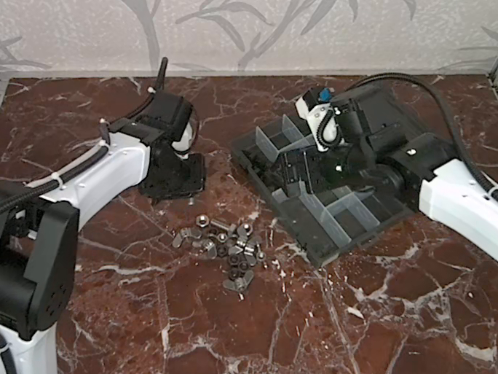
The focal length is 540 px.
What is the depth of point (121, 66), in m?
1.269
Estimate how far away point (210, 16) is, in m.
1.163
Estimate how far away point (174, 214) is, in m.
1.009
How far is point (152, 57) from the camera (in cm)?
125.4
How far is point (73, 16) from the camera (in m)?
1.157
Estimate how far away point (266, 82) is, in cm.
123.4
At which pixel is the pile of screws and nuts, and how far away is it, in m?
(233, 243), 0.961 m
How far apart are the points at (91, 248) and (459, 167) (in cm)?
65.2
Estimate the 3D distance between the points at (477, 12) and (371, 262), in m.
0.604
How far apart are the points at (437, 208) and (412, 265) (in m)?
0.416
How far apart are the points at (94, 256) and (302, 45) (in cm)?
65.0
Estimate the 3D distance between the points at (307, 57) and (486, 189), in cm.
74.8
